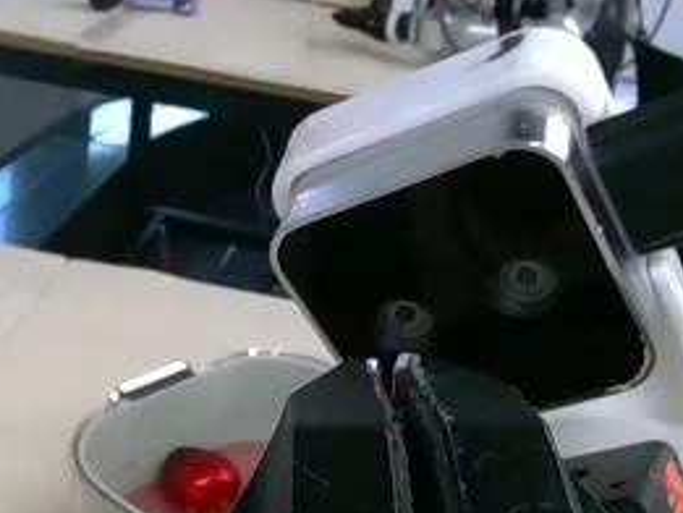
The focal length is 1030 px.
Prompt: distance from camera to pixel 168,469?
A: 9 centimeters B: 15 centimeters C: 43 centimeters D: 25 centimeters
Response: C: 43 centimeters

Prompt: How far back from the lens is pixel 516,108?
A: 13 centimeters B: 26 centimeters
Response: A: 13 centimeters

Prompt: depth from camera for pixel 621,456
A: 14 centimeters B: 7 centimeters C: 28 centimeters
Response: A: 14 centimeters

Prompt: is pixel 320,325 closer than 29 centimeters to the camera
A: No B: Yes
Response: B: Yes

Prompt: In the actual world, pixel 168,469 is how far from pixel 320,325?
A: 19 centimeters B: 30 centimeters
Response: B: 30 centimeters

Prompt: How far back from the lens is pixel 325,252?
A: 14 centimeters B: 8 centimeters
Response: A: 14 centimeters

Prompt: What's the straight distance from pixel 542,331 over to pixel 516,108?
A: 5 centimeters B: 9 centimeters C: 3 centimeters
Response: C: 3 centimeters

